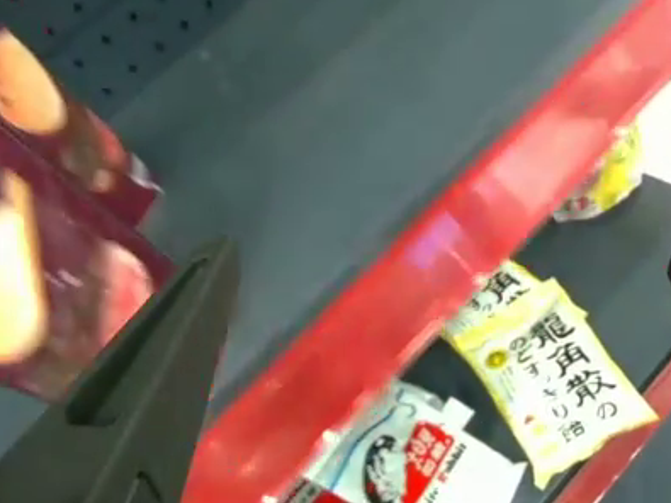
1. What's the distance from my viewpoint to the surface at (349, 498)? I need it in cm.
Approximately 56.2 cm.
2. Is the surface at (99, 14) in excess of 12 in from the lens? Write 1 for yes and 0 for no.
1
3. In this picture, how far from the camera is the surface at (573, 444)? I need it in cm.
Roughly 50.3 cm.
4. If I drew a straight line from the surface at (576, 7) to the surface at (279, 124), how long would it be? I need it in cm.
I'd say 15.9 cm.
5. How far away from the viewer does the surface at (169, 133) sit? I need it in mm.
Its depth is about 380 mm.
